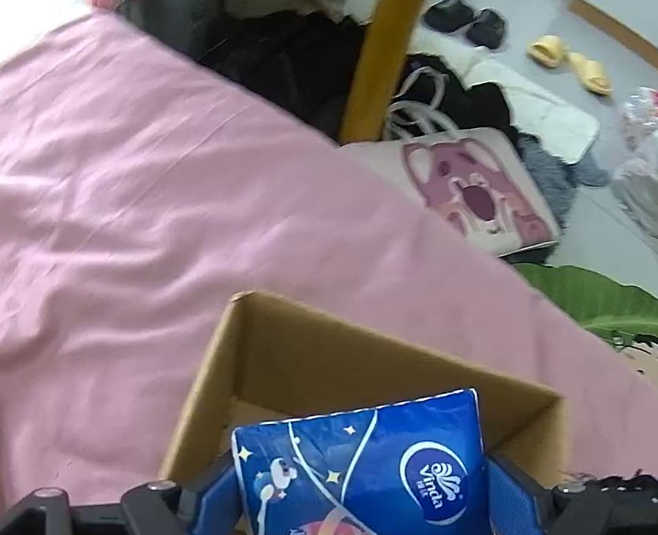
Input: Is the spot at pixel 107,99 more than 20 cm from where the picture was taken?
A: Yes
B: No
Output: A
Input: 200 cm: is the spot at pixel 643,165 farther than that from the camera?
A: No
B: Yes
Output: A
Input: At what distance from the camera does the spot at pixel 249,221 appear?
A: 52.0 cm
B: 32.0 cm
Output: B
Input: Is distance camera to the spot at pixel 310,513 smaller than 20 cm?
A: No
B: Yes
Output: B
